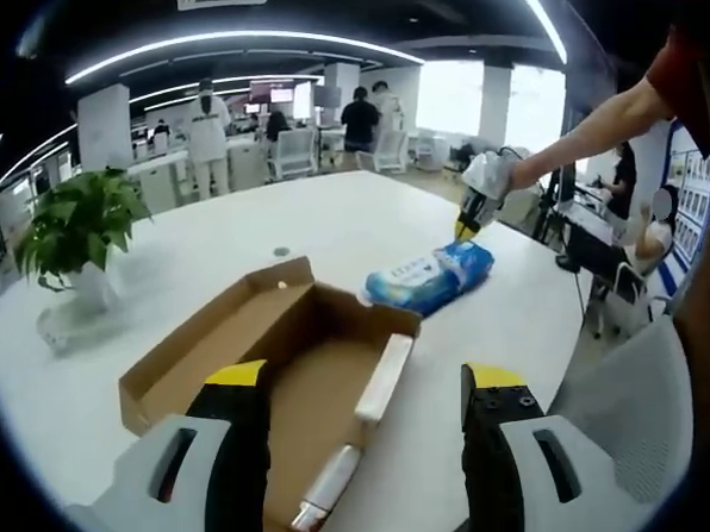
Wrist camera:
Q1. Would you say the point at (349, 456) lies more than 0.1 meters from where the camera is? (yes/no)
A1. yes

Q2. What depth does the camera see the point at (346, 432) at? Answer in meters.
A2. 0.247 meters

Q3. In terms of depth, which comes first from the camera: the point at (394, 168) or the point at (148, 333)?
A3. the point at (148, 333)

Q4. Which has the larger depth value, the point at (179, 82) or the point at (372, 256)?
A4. the point at (179, 82)

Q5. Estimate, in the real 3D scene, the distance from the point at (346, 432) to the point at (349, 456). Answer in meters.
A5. 0.044 meters

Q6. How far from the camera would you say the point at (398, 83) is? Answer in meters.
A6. 5.134 meters

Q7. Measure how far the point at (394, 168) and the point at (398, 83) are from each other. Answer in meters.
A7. 3.721 meters

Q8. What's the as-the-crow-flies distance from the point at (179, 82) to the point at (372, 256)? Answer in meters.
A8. 6.735 meters

